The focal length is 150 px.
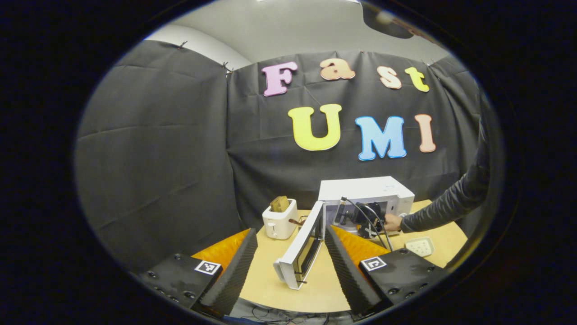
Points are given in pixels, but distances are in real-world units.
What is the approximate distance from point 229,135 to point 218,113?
0.214m

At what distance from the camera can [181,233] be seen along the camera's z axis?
56.1 cm

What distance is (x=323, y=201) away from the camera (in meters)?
0.567

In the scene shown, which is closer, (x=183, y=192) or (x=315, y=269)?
(x=315, y=269)

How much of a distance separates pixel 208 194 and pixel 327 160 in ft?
2.658

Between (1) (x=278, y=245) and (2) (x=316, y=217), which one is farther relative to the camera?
(1) (x=278, y=245)

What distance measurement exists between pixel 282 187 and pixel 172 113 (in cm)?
90.3

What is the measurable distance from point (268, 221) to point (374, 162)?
77.6 centimetres

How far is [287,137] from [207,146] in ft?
1.751

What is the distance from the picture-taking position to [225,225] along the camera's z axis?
875 millimetres

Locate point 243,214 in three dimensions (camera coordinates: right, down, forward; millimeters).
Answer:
(-373, 460, 1105)

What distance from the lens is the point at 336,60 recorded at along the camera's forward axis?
0.773 metres

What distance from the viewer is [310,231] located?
392 mm

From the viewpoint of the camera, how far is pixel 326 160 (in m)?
0.914

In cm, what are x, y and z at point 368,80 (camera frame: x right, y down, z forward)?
(57.8, -69.0, 73.5)

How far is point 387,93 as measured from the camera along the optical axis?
2.371 feet

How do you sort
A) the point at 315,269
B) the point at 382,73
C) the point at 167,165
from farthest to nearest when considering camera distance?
the point at 382,73, the point at 167,165, the point at 315,269

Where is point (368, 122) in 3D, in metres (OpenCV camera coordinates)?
(0.530, -0.323, 0.806)

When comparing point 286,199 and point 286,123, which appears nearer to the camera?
point 286,199

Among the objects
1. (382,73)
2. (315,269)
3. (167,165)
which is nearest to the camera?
(315,269)

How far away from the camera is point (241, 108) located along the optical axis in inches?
37.69

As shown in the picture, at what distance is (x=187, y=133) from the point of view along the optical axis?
68.8 centimetres

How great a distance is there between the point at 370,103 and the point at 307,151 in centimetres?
59.6
